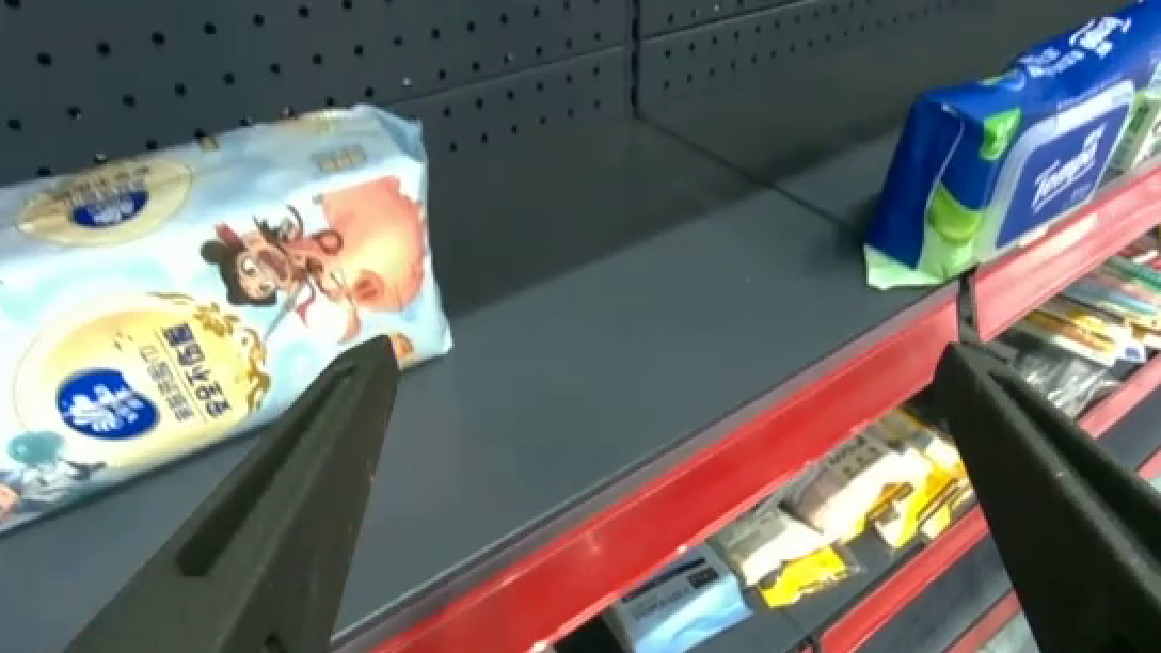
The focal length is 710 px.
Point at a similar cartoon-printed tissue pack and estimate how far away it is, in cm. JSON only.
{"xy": [161, 280], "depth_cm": 24.8}
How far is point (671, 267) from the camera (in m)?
0.398
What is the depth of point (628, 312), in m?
0.368
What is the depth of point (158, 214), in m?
0.248
